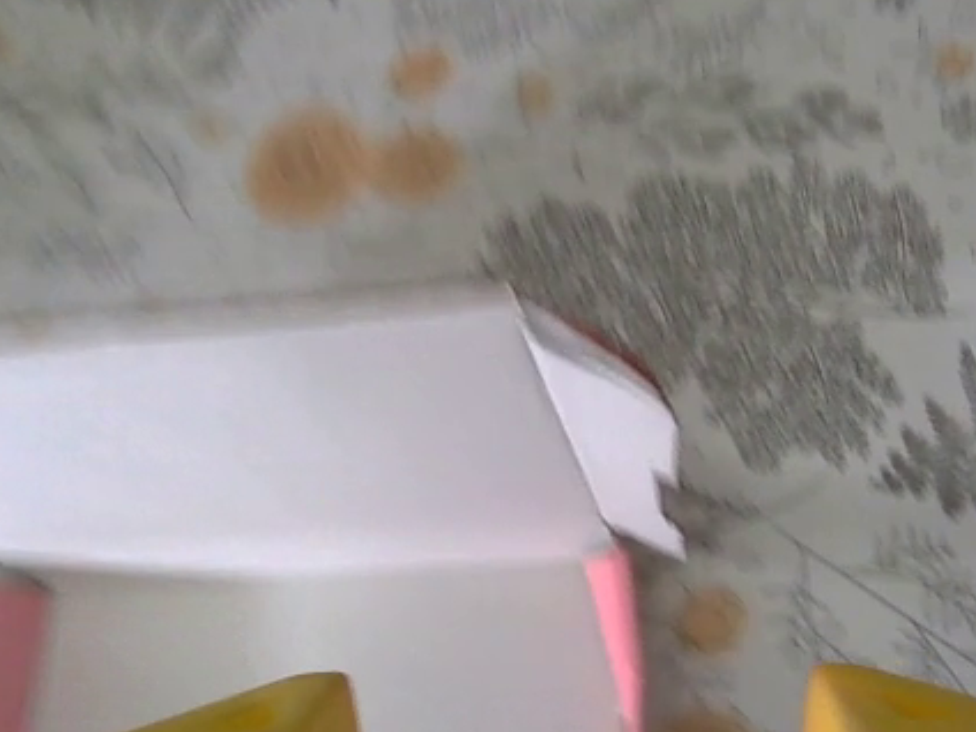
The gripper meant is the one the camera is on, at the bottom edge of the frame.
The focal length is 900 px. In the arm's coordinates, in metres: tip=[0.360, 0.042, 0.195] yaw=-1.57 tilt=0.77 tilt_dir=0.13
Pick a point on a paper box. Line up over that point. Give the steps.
Paper box: pixel (376, 491)
Going straight down, the gripper lands at: (649, 688)
Gap right in the picture ≈ -0.062 m
Gap up in the picture ≈ 0.047 m
Picture right, in the arm's axes = (cos(yaw), sin(yaw)) = (cos(-1.57), sin(-1.57)) = (0.001, -1.000)
Picture up, in the arm's axes = (-sin(yaw), cos(yaw)) = (1.000, 0.001)
Move = gap right * picture right + gap up * picture up = -0.062 * (0.001, -1.000) + 0.047 * (1.000, 0.001) = (0.047, 0.062) m
Target = tip + move = (0.360, 0.042) + (0.047, 0.062) = (0.407, 0.104) m
Length of the move = sqrt(0.047^2 + 0.062^2) = 0.078 m
Lined up before moving (within 0.02 m)? 0.078 >= 0.02, so no
